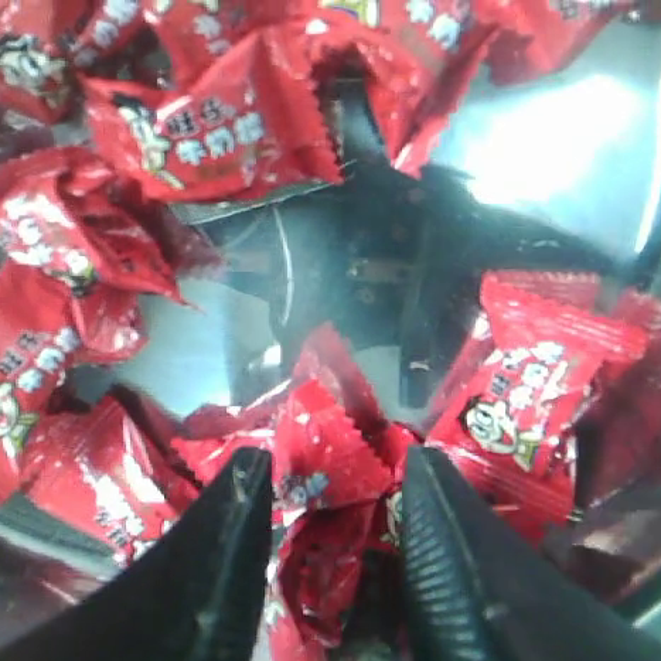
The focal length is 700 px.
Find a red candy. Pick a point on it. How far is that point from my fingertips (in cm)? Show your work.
Where the fingertips would meet: pixel (340, 495), depth ≈ 12.0 cm
Red candy: pixel (242, 133), depth ≈ 10.9 cm
Forward = object depth − fingertip depth = 10.9 − 12.0 = -1.1 cm
Right of the fingertips ≈ -1.5 cm
Down from the fingertips ≈ -5.9 cm
Distance = √(forward² + right² + down²) = √((-1.1)² + (-1.5)² + (-5.9)²) = 6.2 cm
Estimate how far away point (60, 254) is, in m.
0.116
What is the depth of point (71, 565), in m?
0.155
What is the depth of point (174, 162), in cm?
10.8
